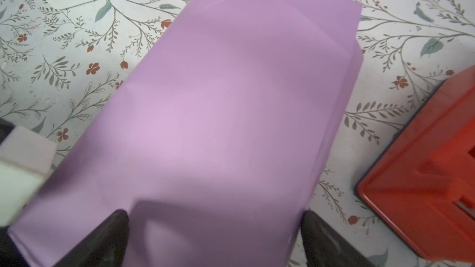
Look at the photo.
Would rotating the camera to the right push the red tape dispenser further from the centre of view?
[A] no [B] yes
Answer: [A]
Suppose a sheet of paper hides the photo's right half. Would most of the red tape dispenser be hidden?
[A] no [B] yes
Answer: [B]
